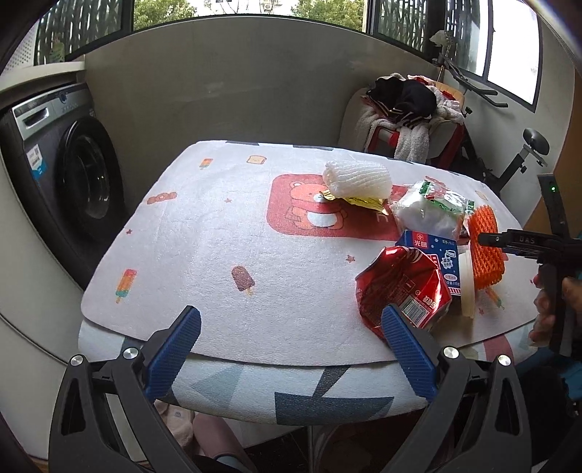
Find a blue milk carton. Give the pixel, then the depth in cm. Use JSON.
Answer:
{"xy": [438, 257], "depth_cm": 22.7}

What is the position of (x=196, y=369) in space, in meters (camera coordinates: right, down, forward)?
(-0.092, 0.125, 0.181)

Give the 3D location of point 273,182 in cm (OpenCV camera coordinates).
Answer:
(-2.9, -11.3, 41.2)

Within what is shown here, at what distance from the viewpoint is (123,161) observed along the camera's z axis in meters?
0.818

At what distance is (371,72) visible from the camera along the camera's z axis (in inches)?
39.61

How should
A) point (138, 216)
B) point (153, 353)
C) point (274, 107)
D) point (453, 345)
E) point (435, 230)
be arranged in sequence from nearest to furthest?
point (153, 353) < point (453, 345) < point (435, 230) < point (138, 216) < point (274, 107)

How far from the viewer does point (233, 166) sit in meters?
0.449

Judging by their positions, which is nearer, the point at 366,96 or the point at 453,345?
the point at 453,345

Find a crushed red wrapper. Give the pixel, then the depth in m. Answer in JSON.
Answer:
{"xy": [402, 287], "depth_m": 0.210}

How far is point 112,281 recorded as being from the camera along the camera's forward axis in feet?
0.761

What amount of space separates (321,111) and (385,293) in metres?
1.205

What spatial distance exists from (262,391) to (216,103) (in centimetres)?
109.5

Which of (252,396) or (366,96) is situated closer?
(252,396)

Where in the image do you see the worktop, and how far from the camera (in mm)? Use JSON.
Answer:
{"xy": [218, 226], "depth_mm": 318}

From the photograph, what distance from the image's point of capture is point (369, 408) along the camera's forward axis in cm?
16.3

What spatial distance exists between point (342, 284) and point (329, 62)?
1206 millimetres

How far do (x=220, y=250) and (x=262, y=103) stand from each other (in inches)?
38.38

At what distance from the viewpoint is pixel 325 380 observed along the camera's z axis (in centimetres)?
18.3

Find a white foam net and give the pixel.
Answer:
(358,178)

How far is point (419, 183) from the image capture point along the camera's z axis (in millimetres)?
303

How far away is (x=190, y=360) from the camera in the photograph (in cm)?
18.6
